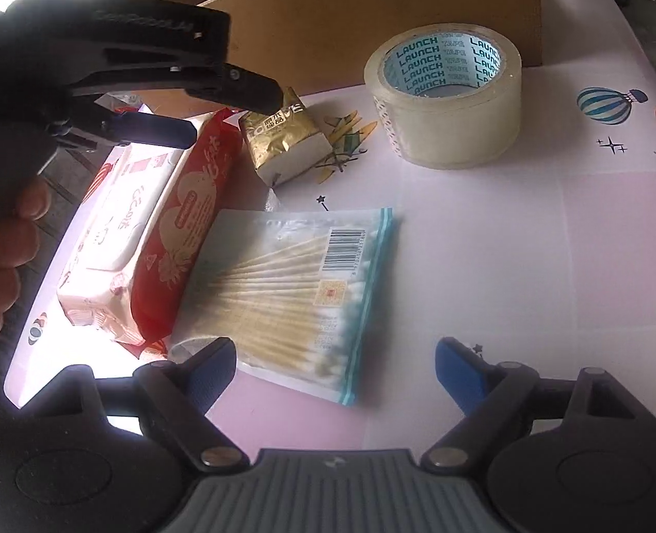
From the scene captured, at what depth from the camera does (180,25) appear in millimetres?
97

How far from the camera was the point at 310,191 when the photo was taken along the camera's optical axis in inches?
10.76

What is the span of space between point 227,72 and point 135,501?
0.150 metres

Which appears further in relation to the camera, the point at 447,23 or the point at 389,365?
the point at 447,23

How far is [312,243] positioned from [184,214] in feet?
0.311

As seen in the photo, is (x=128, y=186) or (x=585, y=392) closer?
(x=585, y=392)

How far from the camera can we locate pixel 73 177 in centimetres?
130.6

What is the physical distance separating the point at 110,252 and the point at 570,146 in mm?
323

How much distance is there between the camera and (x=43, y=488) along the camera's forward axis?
4.0 centimetres

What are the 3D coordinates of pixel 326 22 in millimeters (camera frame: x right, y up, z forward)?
(-1, 187, 256)

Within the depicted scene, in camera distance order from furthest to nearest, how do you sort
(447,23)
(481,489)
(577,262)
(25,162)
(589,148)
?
(447,23)
(589,148)
(577,262)
(25,162)
(481,489)

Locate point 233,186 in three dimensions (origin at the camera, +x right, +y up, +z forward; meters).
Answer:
(-0.077, 0.064, 0.302)

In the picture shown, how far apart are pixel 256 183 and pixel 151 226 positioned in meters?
0.092

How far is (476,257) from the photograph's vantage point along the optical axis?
0.206m

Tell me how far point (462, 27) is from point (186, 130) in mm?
206

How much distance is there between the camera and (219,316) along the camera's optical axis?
23.6cm

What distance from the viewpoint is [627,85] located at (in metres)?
0.207

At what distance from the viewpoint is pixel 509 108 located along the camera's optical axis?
203mm

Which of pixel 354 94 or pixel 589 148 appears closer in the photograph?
pixel 589 148

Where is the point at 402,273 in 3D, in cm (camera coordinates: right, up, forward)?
(4.3, -0.4, 21.9)

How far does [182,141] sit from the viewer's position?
22.8 centimetres

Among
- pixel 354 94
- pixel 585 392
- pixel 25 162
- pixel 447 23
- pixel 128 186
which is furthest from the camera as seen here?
pixel 354 94

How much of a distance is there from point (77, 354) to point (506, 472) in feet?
1.154
